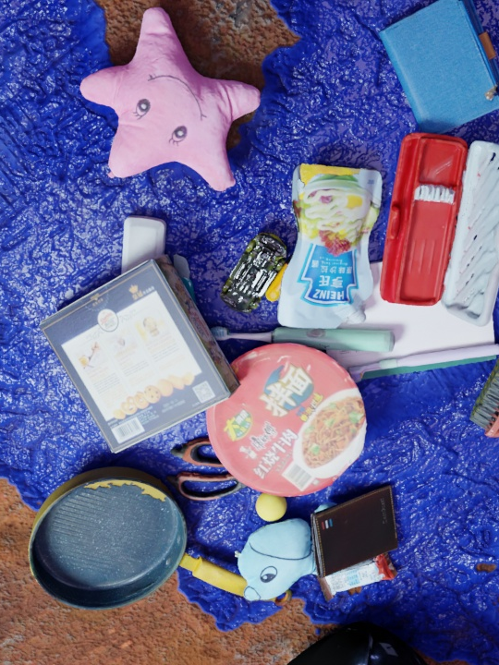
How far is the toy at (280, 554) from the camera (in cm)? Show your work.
Edges: (237, 567), (314, 553)
True size across the view ≈ 10.2 cm
Apparent size = √((314 - 237)² + (567 - 553)²) = 78 px
Focal length ≈ 850 px
Distance from the camera = focal length × true size / apparent size = 850 × 10.2 / 78 = 111.2 cm
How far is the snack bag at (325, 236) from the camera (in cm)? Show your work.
Edges: (338, 166), (322, 328)
True size across the view ≈ 18.9 cm
Apparent size = √((338 - 322)² + (328 - 166)²) = 163 px
Distance from the camera = focal length × true size / apparent size = 850 × 18.9 / 163 = 98.6 cm
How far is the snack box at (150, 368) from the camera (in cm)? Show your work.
Edges: (99, 286), (178, 424)
True size across the view ≈ 18.7 cm
Apparent size = √((178 - 99)² + (424 - 286)²) = 159 px
Distance from the camera = focal length × true size / apparent size = 850 × 18.7 / 159 = 100.0 cm
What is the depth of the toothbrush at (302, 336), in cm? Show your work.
Edges: (214, 336), (394, 341)
True size across the view ≈ 21.9 cm
Apparent size = √((394 - 214)² + (341 - 336)²) = 180 px
Distance from the camera = focal length × true size / apparent size = 850 × 21.9 / 180 = 103.4 cm
